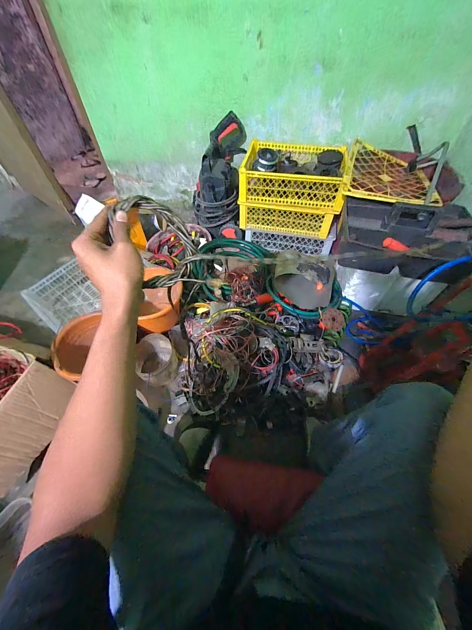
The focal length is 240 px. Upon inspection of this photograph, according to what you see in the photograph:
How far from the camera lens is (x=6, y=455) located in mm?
621

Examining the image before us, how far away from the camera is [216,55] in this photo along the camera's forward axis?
0.909 meters

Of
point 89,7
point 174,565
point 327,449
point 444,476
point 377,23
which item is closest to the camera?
point 444,476

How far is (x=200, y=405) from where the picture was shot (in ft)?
2.629

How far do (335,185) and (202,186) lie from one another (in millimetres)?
552

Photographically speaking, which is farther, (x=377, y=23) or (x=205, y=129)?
(x=205, y=129)

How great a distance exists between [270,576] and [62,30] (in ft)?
5.691

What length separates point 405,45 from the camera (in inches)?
30.16

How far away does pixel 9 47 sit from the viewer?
1365 mm

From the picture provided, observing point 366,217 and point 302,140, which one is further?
point 302,140

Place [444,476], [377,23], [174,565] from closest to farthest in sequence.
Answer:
[444,476] → [174,565] → [377,23]

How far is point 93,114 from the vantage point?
114.0 cm

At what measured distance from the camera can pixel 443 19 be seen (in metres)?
0.708

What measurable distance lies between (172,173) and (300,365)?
1.186 m

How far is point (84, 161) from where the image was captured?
1883 mm

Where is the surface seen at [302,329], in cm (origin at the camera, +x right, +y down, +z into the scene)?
(24.8, 5.4, 90.5)

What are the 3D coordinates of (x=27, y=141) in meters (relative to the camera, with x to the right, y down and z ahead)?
(-0.897, -0.747, 1.038)

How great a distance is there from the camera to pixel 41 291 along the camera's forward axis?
0.961 metres

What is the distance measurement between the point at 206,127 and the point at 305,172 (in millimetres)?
516

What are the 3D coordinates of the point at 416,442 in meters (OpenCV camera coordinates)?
(0.243, 0.171, 0.325)

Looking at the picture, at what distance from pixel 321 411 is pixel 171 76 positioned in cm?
140.7

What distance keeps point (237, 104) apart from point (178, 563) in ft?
4.614

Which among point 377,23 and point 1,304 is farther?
point 1,304
